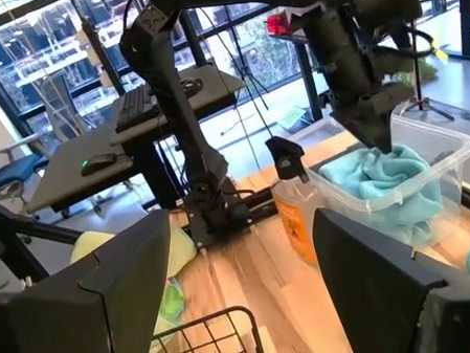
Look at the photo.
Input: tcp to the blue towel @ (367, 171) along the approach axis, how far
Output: 37.1 centimeters from the fingertips.
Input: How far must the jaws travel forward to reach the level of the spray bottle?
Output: Looks like 34.1 centimeters.
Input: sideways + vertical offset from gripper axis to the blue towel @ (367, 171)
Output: It's 21.6 centimeters right and 13.0 centimeters down in the gripper's frame.
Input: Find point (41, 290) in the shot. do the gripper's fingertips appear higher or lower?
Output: The gripper's fingertips are higher in the shot.
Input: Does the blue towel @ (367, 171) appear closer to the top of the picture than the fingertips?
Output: Yes.
